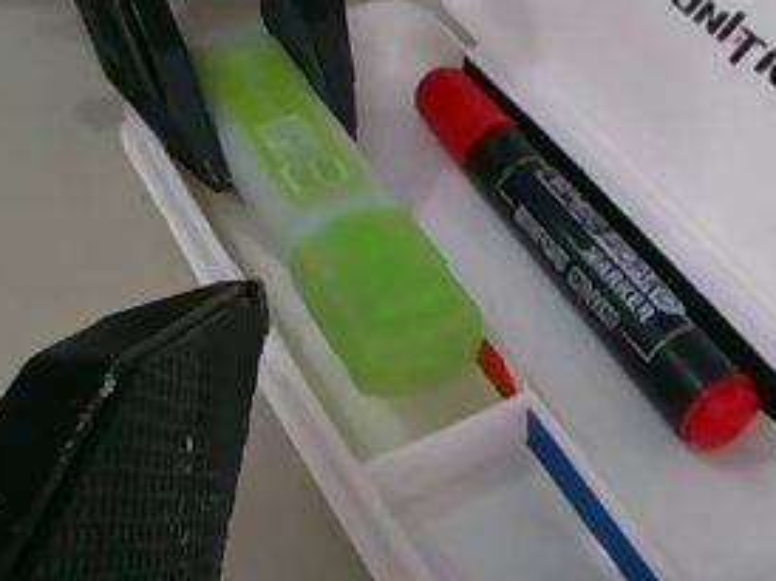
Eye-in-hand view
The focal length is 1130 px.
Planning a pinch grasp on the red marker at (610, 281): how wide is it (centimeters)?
1.6 centimeters
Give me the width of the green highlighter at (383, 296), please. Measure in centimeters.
2.6 centimeters
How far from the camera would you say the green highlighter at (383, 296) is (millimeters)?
218 millimeters
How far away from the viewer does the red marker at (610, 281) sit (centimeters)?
23.0 centimeters
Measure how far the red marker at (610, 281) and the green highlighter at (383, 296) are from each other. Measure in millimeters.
46 millimeters
